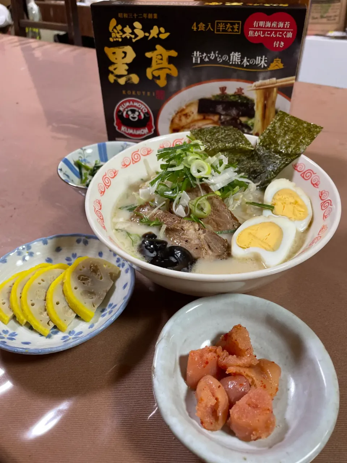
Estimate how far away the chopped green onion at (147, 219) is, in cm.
36.0
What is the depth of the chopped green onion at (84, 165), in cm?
44.2
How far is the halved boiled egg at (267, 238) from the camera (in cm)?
32.5
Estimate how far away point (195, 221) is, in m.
0.348
